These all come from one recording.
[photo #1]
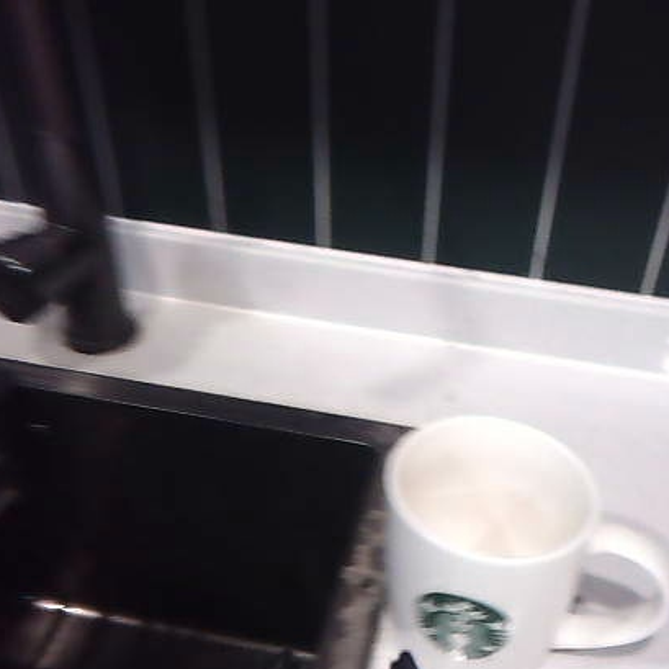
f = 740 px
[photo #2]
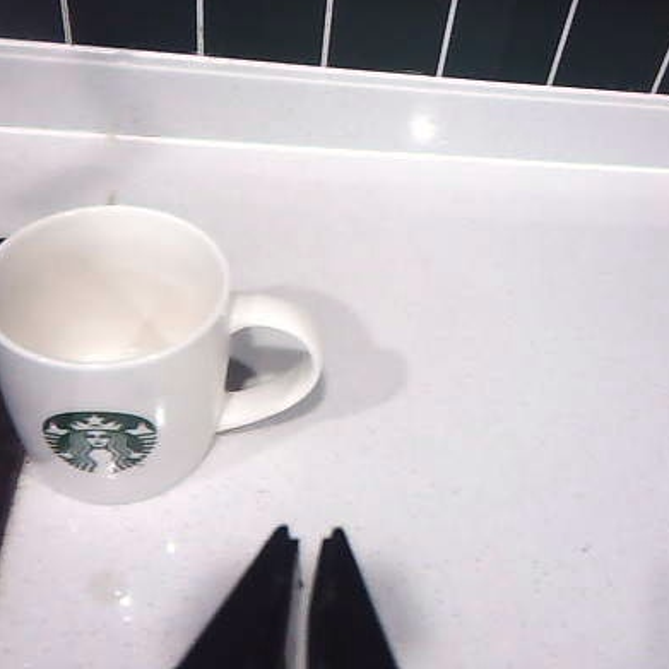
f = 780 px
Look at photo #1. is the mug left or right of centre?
right

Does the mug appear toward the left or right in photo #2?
left

